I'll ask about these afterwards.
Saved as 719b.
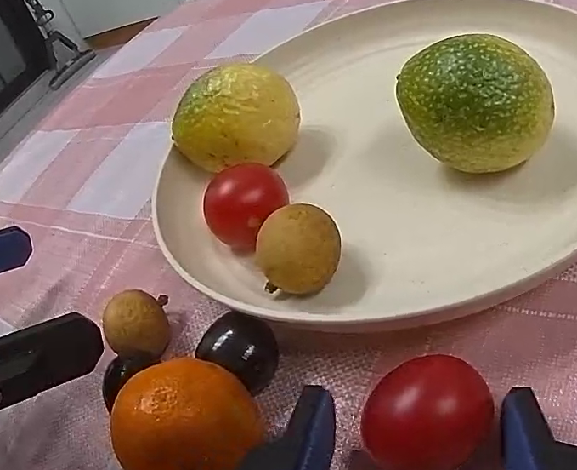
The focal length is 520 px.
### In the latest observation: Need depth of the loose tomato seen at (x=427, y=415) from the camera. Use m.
0.103 metres

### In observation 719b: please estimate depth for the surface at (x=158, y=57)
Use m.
0.412 metres

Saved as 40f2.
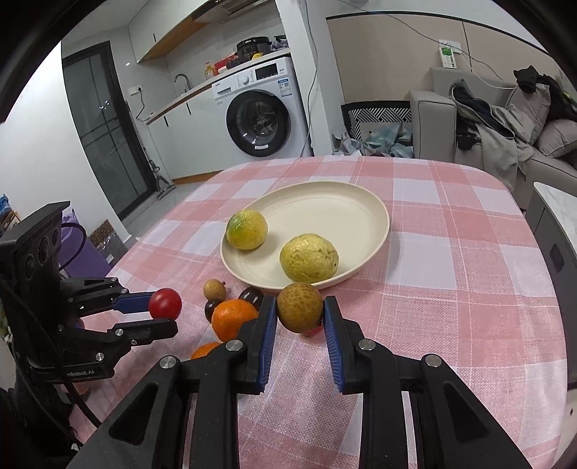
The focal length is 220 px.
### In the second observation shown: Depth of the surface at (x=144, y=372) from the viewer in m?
0.163 metres

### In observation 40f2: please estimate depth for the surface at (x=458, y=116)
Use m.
0.667 metres

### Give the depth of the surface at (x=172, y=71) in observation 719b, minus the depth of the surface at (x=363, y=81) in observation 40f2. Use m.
-0.872 metres

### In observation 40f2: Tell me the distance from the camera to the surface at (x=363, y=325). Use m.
0.168 metres

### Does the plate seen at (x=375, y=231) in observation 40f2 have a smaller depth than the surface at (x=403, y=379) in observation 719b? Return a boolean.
false

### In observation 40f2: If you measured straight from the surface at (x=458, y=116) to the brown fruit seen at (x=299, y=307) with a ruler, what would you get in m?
1.115 metres

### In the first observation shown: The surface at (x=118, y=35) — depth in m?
2.114 metres

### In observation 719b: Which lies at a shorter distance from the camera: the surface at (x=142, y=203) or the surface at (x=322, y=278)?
the surface at (x=322, y=278)

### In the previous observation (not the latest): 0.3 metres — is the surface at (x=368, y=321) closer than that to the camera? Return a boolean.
true

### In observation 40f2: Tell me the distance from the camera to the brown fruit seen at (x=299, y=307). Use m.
0.110 metres

